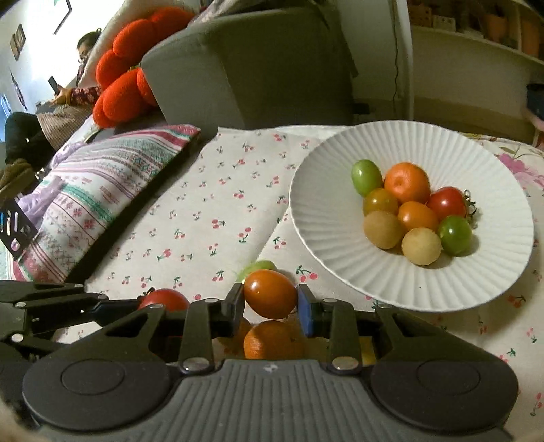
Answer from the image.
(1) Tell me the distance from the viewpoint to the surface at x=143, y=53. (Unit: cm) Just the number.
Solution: 48.7
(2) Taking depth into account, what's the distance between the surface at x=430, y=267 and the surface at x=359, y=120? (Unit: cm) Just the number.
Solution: 100.3
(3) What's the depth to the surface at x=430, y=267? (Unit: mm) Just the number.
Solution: 146
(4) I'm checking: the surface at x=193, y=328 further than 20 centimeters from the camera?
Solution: no
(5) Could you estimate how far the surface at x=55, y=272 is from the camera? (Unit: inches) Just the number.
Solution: 8.8
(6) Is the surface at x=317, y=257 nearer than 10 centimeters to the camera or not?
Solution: no
